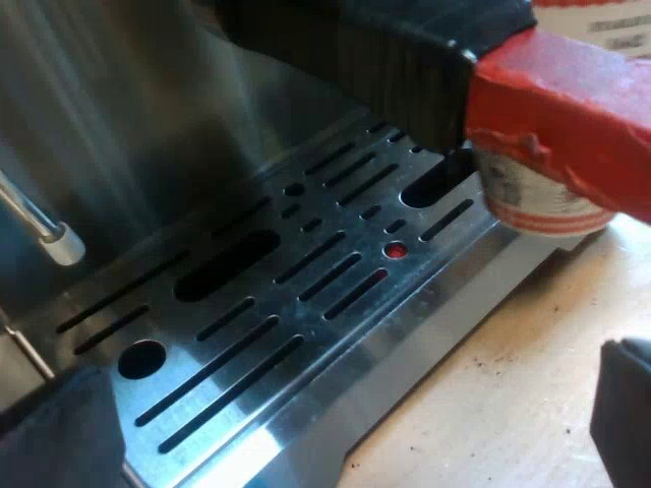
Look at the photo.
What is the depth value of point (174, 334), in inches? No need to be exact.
10

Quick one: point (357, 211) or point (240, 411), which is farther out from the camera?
point (357, 211)

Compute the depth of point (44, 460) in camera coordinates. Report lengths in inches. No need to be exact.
4

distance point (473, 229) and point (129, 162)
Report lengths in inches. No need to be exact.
6

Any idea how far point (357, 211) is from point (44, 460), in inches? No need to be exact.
8

